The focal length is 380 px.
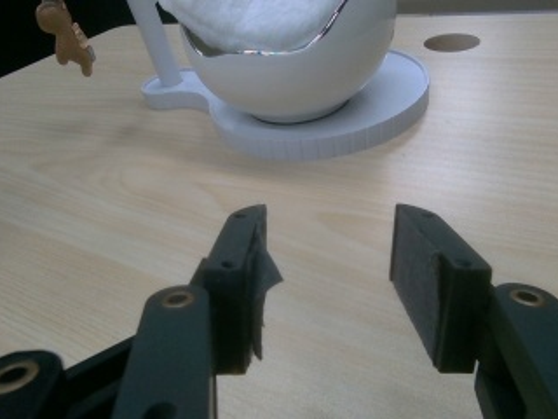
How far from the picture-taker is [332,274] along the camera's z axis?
0.560ft

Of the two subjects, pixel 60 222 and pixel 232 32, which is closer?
pixel 232 32

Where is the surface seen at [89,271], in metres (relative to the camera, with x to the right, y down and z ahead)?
(-0.099, 0.033, 0.202)

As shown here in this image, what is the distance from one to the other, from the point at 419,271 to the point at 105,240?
7.37 inches

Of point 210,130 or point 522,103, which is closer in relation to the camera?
point 522,103

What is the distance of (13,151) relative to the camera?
33.7 centimetres

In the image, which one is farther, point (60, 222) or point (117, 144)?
point (117, 144)

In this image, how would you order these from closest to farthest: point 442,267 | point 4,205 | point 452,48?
point 442,267
point 4,205
point 452,48

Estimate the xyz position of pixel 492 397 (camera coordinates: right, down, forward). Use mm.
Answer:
(38, 33, 65)

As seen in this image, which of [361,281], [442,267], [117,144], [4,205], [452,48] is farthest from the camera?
[452,48]

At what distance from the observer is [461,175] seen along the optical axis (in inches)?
8.08

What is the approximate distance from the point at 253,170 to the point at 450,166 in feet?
0.391

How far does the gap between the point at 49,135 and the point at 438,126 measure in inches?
12.96

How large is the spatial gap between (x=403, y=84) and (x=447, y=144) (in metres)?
0.062

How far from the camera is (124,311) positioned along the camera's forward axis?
0.580ft

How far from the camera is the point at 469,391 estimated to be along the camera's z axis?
0.122m

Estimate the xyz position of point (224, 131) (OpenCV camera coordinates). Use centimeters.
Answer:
(-3.8, -5.5, 26.8)

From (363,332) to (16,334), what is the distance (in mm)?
158

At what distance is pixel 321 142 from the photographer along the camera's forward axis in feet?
0.765

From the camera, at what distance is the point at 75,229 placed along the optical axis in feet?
0.761

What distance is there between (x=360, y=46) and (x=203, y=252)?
0.453 feet

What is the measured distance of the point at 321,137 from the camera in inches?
9.14

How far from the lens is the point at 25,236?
237 millimetres
